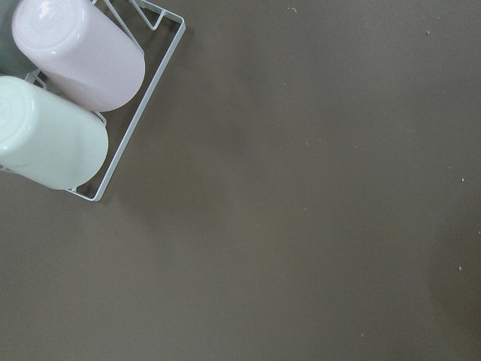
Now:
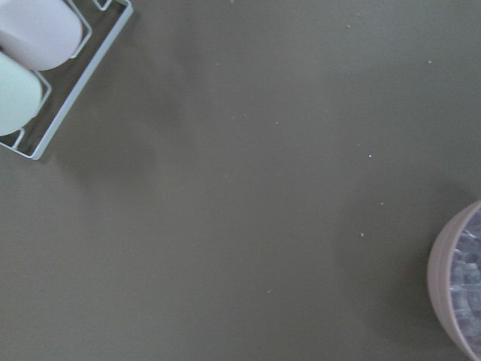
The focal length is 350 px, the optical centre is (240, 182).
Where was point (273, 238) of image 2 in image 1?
[361, 276]
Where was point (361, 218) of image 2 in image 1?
[457, 249]
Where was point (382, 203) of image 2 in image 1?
[480, 230]
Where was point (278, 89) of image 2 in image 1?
[355, 107]
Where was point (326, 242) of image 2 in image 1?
[420, 278]
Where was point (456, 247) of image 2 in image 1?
out of view
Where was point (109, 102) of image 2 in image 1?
[170, 133]
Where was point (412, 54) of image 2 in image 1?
out of view
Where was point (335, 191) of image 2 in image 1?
[427, 219]
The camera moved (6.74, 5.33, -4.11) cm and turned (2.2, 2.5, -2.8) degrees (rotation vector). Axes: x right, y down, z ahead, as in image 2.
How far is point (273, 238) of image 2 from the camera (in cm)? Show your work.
Same point in image 1: (361, 276)
Lens distortion: small
With the camera's turn undone = (361, 276) rotated by (-2.2, -2.5, 2.8) degrees = (340, 295)
Parallax in x = 340 − 273 = 67 px
Pixels from centre = 340 − 240 = 100 px
Depth = (focal length × move right − pixels from centre × move ahead) / parallax = (350 × 6.74 − 100 × (-4.11)) / 67 = (2359 − (-411)) / 67 = 2770 / 67 = 41.3 cm
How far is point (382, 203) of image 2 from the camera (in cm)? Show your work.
Same point in image 1: (480, 230)
Lens distortion: small
With the camera's turn undone = (480, 230) rotated by (-2.2, -2.5, 2.8) degrees = (457, 253)
Parallax in x = 457 − 382 = 75 px
Pixels from centre = 457 − 240 = 217 px
Depth = (focal length × move right − pixels from centre × move ahead) / parallax = (350 × 6.74 − 217 × (-4.11)) / 75 = (2359 − (-891.87)) / 75 = 3250.87 / 75 = 43.3 cm
